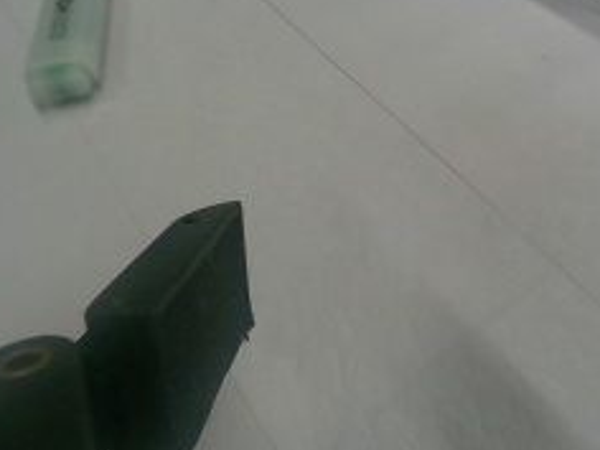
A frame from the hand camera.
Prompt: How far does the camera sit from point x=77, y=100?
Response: Around 0.23 m.

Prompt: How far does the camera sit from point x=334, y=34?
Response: Around 0.23 m.

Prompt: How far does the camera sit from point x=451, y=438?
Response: Around 0.14 m.

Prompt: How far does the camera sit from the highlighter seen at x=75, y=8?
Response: Around 0.24 m.

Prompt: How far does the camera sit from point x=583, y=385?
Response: Around 0.14 m.

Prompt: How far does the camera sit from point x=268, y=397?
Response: Around 0.15 m.

